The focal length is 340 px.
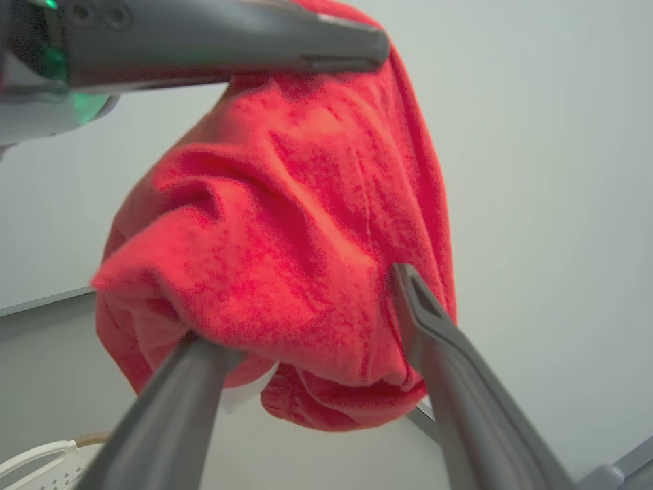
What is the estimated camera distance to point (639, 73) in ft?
1.55

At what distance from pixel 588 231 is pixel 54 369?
3.263 ft

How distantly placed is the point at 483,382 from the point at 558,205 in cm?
61.2

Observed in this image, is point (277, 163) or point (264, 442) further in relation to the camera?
point (264, 442)

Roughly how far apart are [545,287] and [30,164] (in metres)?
0.84

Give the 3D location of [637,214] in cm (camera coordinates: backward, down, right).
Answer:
(-50.6, -4.7, 46.5)

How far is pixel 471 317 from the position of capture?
0.67m

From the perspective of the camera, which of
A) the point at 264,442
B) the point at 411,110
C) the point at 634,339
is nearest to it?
the point at 411,110

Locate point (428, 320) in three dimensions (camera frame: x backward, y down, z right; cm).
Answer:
(-8.2, 1.8, 2.5)

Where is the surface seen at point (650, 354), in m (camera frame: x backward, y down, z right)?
(-0.520, 0.173, 0.517)

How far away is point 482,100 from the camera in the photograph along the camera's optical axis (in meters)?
0.59

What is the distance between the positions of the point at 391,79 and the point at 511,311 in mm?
632

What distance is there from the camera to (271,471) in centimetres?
58.6

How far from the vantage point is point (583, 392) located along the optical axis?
579mm

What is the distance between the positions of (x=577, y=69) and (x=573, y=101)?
45mm

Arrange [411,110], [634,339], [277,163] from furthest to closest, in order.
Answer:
[634,339] > [411,110] > [277,163]

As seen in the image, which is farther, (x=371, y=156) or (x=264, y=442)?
(x=264, y=442)

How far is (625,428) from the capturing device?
54.9 cm

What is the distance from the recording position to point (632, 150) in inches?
19.51

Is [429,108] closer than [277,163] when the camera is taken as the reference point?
No

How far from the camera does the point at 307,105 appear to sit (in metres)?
0.10

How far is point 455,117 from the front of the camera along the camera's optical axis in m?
0.62

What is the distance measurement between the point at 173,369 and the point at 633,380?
29.19 inches
